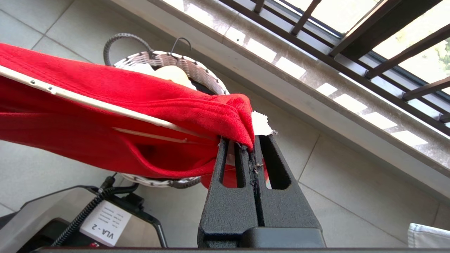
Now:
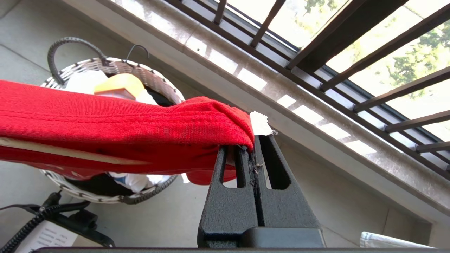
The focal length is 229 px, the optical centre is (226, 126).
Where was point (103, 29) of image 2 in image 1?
[144, 24]
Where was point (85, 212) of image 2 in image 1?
[134, 195]
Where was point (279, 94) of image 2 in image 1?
[320, 83]
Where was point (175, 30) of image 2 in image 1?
[215, 21]
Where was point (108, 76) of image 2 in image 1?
[154, 68]
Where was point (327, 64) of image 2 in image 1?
[373, 50]
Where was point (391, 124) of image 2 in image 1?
[448, 113]
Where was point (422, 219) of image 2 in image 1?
out of view
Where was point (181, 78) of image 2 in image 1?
[219, 69]
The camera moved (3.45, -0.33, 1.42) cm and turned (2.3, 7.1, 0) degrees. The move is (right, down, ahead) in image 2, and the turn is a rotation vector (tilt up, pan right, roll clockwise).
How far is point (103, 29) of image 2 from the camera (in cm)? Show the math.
Match in image 1: (144, 24)
Lens distortion: small
Corrected for the turn = (144, 24) rotated by (-2.3, -7.1, 0) degrees = (112, 30)
Shift in x = 112 - 103 = 9 px, too small to triangulate
Estimated depth: about 91.0 cm
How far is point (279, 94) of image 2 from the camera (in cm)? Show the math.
Match in image 1: (320, 83)
Lens distortion: small
Corrected for the turn = (320, 83) rotated by (-2.3, -7.1, 0) degrees = (288, 94)
Shift in x = 288 - 279 = 9 px, too small to triangulate
Estimated depth: about 74.7 cm
